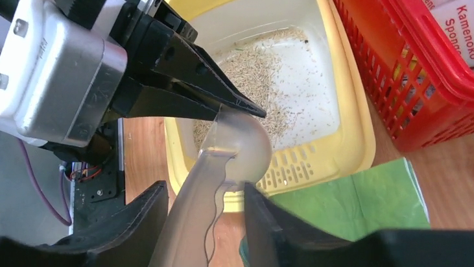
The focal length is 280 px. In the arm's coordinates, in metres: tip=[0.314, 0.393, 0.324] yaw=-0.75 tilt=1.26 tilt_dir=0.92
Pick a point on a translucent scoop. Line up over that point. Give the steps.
Translucent scoop: pixel (233, 160)
Going straight down, the gripper lands at: (204, 187)
Offset right in the picture ≈ 0.011 m
Offset up in the picture ≈ 0.024 m
Picture right, in the arm's axes = (cos(yaw), sin(yaw)) = (cos(-0.75), sin(-0.75)) = (0.732, -0.682)
Picture up, in the arm's axes = (-sin(yaw), cos(yaw)) = (0.682, 0.732)
Move = offset right × picture right + offset up × picture up = 0.011 × (0.732, -0.682) + 0.024 × (0.682, 0.732) = (0.024, 0.010) m
New position = tip + move = (0.314, 0.393) + (0.024, 0.010) = (0.338, 0.403) m
Distance to move = √(0.024² + 0.010²) = 0.026 m
Already lined up (within 0.02 m)? 0.026 ≥ 0.02, so no
